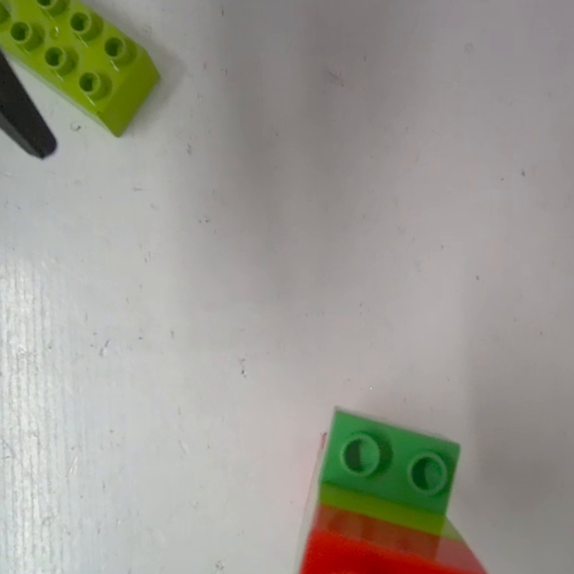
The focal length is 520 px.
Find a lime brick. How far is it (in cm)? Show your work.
Location: (59, 39)
Edges: (40, 77), (91, 9)
Size in pixels = √((91 − 40)² + (77 − 9)²) = 85 px
True size ≈ 3.2 cm
Distance from the camera = focal length × true size ÷ size in pixels = 520 × 3.2 ÷ 85 = 19.6 cm
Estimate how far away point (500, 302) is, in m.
0.228
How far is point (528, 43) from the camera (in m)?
0.236
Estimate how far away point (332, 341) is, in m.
0.224
